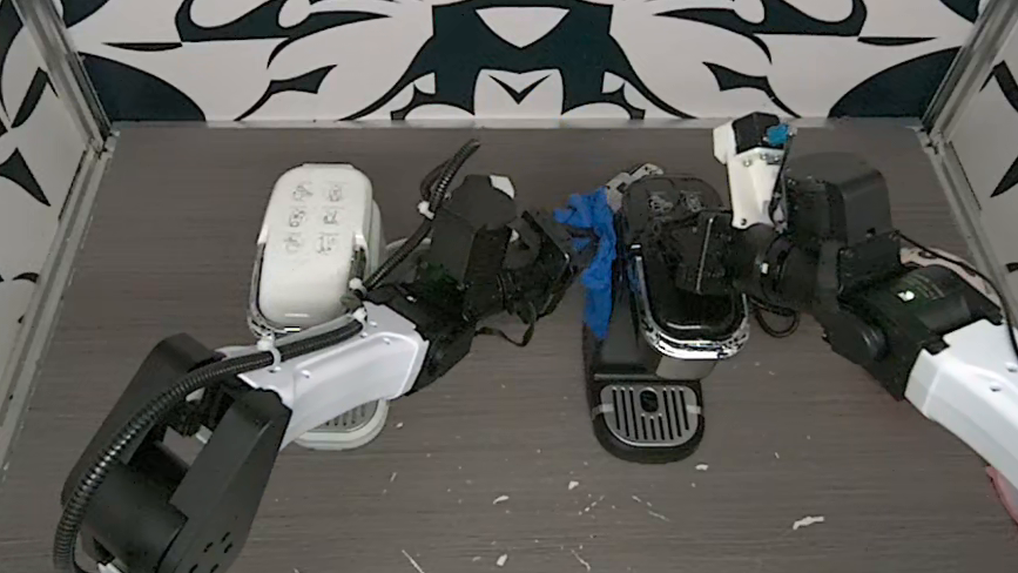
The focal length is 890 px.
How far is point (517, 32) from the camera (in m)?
1.154
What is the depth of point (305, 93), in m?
1.229
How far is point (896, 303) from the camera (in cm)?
56.6
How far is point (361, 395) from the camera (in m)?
0.604
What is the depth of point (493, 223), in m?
0.702
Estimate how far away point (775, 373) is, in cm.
98.8
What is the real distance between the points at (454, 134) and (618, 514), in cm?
57.8
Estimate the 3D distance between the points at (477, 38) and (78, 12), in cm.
50.1
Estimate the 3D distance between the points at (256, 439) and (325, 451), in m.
0.458
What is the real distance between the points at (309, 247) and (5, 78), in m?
0.515
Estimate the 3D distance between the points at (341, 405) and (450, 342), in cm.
13.6
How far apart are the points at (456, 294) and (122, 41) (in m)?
0.686
